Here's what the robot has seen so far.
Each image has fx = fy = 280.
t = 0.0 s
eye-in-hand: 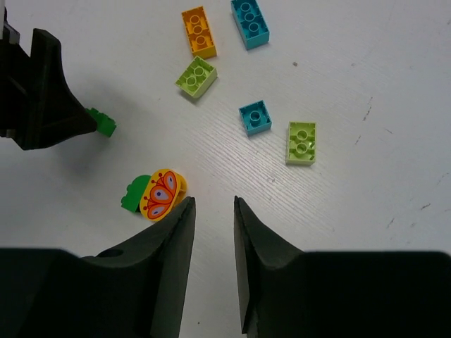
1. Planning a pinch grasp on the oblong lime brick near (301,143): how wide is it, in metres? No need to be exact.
0.03
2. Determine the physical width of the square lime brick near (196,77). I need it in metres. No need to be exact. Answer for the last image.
0.05
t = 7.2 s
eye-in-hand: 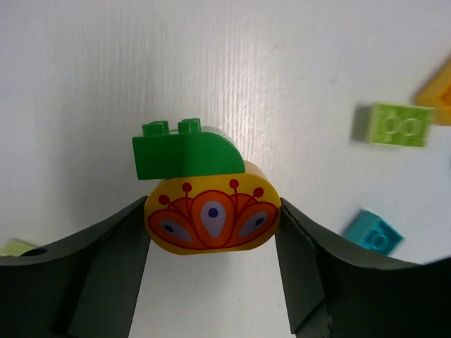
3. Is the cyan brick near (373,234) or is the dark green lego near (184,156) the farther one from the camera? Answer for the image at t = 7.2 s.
cyan brick
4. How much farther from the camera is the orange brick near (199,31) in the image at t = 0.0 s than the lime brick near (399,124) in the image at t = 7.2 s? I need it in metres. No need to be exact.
0.16
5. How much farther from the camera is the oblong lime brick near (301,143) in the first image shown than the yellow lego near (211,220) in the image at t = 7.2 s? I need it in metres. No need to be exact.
0.20
